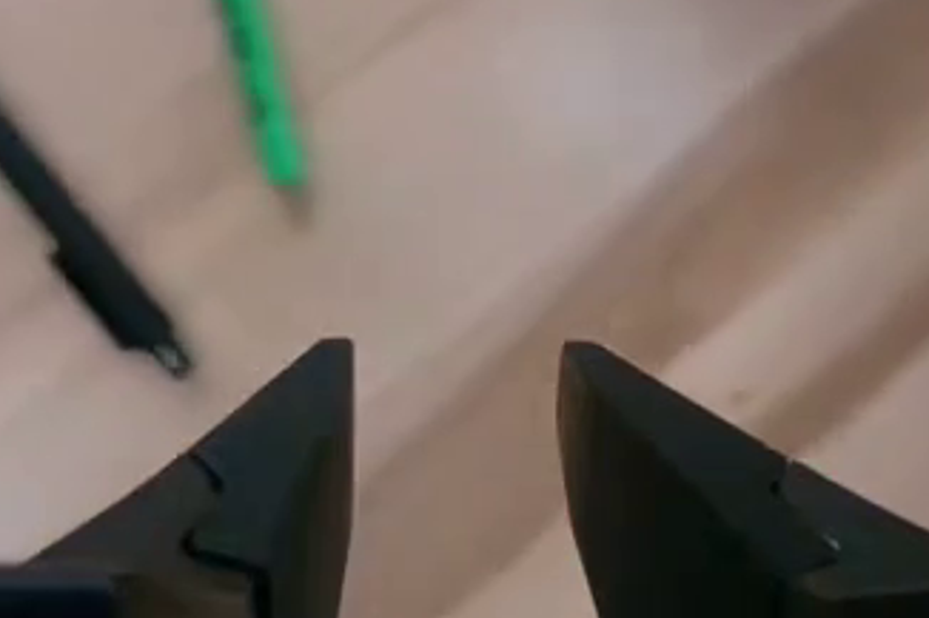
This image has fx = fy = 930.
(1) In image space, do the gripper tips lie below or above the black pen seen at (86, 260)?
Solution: Below
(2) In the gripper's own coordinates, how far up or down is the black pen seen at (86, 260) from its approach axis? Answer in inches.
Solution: 1.0 in down
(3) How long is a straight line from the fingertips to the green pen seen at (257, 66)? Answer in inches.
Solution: 5.0 in
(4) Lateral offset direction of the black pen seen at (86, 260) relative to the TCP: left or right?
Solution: Left
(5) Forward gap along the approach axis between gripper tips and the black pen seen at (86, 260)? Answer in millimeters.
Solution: 103 mm
